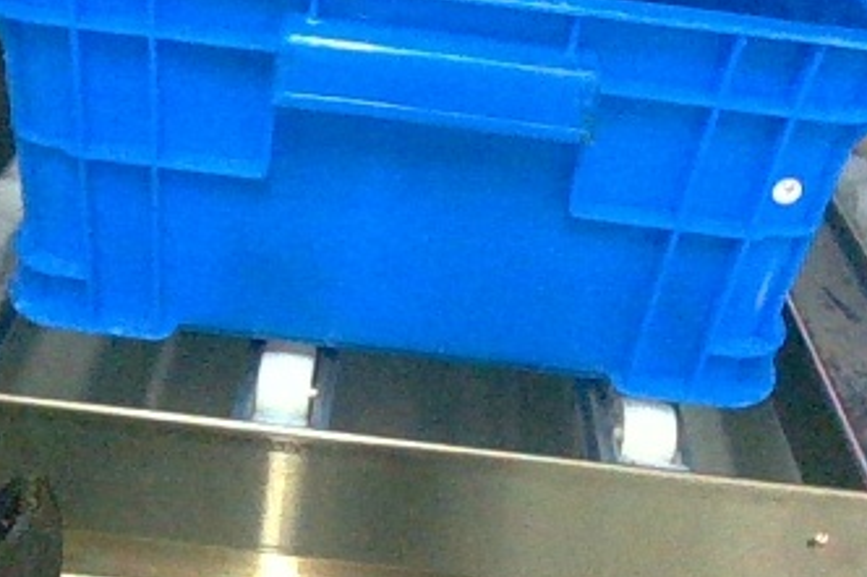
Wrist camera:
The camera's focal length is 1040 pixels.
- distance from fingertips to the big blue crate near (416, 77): 24.3 cm
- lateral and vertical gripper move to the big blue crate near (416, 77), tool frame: 0.3 cm right and 4.4 cm down
